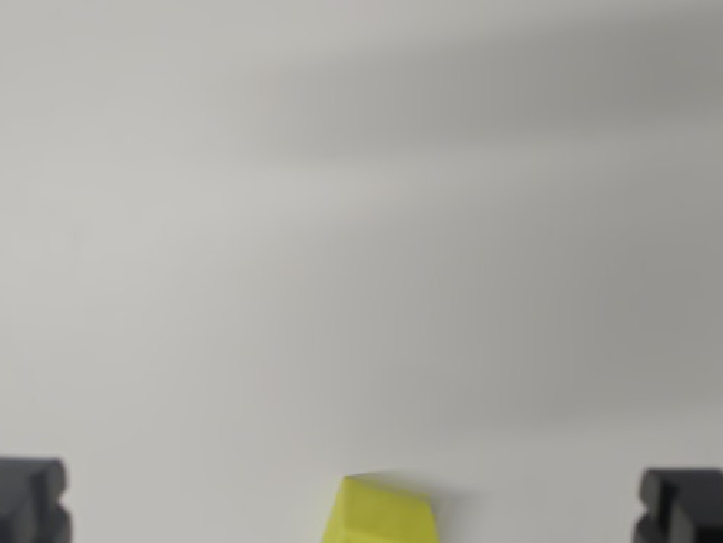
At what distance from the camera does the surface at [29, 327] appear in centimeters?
40.0

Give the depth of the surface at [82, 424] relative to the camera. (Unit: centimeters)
41.2

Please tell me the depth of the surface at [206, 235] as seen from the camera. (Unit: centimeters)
39.0

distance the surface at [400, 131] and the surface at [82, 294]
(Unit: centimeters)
19.3

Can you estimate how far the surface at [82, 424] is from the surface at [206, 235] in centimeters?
13.3

